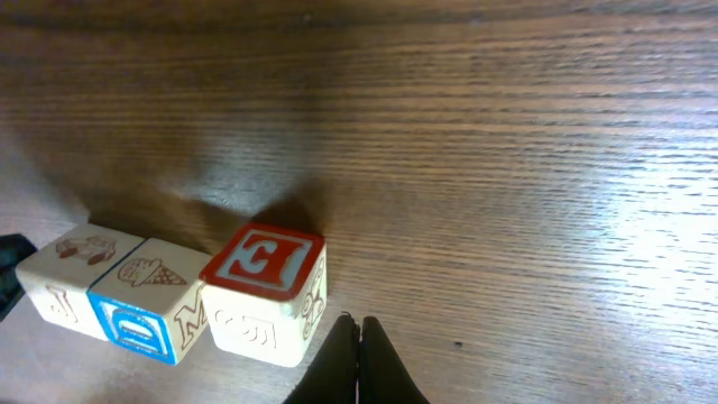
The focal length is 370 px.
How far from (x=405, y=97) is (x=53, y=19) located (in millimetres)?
105

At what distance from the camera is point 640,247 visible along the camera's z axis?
0.09 meters

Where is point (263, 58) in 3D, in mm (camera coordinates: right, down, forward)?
(-24, -37, 94)

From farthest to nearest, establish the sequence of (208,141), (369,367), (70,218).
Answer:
(70,218), (208,141), (369,367)

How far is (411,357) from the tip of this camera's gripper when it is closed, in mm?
59

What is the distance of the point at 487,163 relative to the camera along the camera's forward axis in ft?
0.31

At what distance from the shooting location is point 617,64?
0.07m

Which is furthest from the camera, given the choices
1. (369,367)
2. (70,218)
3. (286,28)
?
(70,218)

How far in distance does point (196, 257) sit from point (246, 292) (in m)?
0.05

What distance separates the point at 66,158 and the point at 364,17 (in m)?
0.12

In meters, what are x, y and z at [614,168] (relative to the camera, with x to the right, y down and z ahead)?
(0.061, -0.008, 0.086)

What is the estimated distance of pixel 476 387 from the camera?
0.467ft

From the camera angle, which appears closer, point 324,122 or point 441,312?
point 324,122

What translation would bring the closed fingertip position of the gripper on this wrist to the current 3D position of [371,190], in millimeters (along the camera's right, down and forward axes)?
(5, -38, 12)

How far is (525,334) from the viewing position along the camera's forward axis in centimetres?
12.1

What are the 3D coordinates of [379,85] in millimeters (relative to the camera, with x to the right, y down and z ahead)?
(6, -28, 90)

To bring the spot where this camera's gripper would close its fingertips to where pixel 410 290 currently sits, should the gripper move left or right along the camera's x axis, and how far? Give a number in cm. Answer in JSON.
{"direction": "right", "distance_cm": 1.9}

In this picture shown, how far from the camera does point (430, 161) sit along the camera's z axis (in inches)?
3.83

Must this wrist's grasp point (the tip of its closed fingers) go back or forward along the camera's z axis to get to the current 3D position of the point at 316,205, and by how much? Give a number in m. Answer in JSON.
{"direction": "forward", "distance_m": 0.020}

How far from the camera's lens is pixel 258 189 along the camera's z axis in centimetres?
11.8

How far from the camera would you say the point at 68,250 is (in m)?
0.14

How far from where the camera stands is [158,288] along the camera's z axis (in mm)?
126

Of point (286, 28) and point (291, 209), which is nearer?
point (286, 28)

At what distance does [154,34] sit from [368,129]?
0.211 ft

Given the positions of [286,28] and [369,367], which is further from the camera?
[286,28]

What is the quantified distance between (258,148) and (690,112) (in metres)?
0.10

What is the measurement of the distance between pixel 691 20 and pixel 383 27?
0.06 metres
